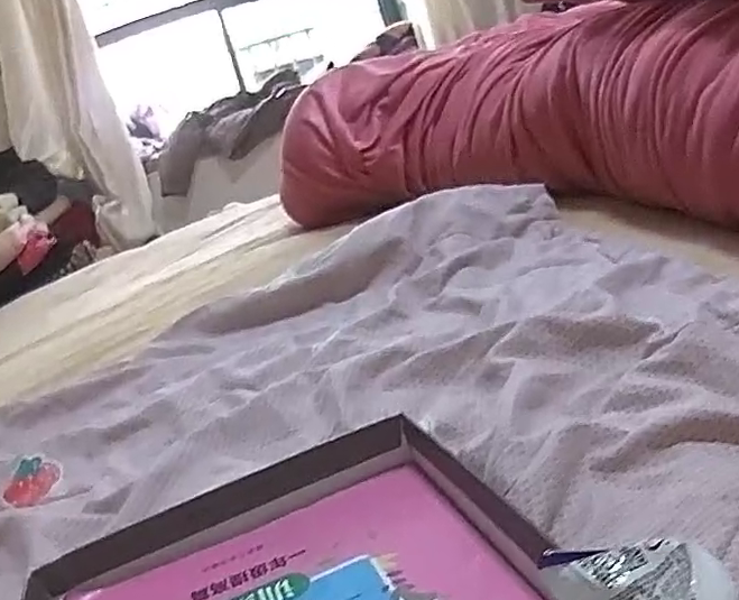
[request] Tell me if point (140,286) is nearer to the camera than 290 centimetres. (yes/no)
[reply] Yes
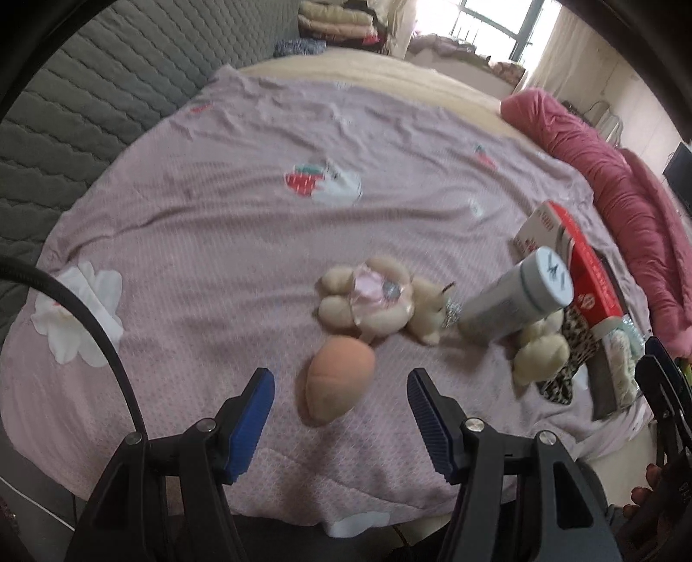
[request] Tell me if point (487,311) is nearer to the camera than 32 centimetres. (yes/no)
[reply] Yes
